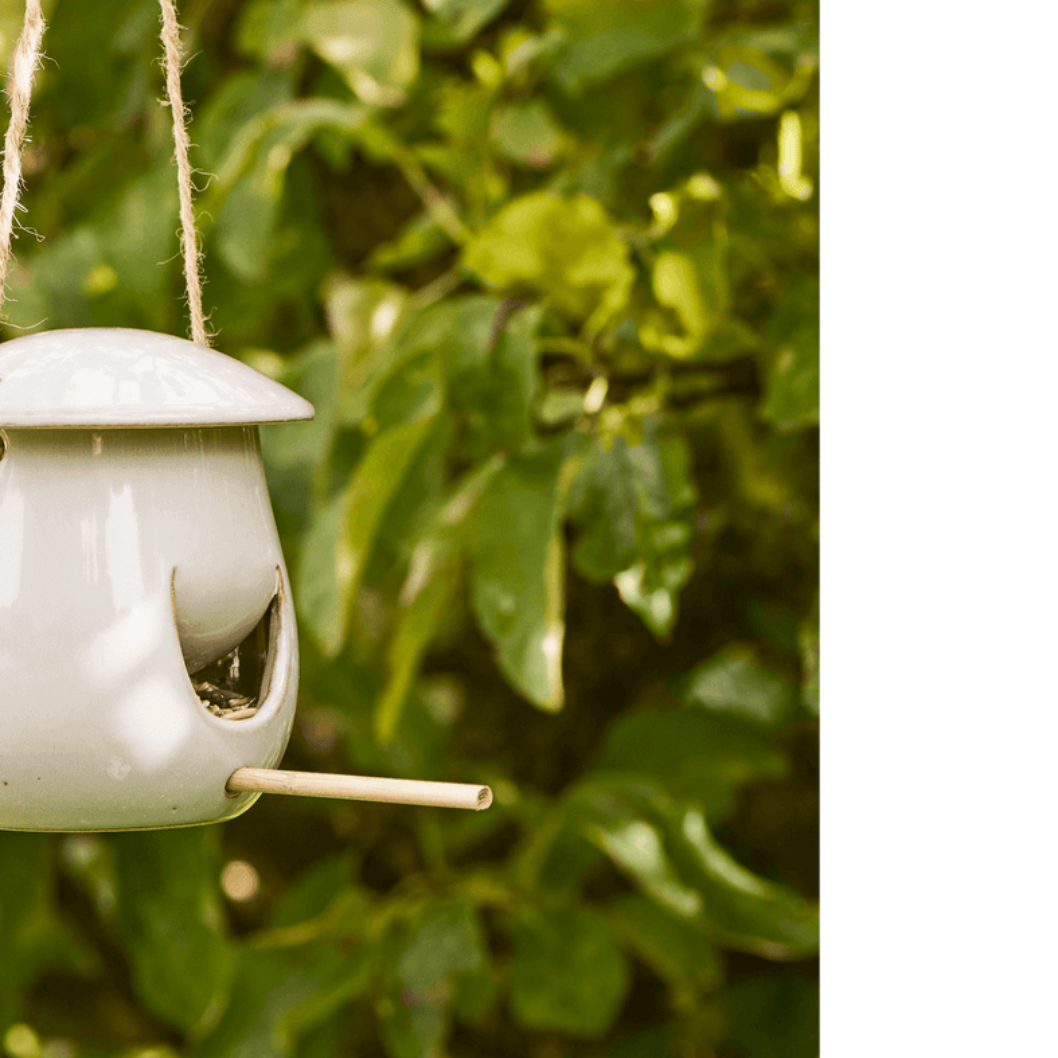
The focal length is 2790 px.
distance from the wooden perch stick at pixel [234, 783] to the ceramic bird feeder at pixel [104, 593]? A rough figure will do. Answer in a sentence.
I'd say 0.07 metres.

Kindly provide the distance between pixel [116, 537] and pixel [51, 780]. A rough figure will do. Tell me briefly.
Somewhere around 0.07 metres.

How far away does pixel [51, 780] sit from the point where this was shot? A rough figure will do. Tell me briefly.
Maybe 0.76 metres.

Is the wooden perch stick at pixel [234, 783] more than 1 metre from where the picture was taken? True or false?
false

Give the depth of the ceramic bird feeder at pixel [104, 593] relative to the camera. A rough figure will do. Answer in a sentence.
That's 0.76 metres.

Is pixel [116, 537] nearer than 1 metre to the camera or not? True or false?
true

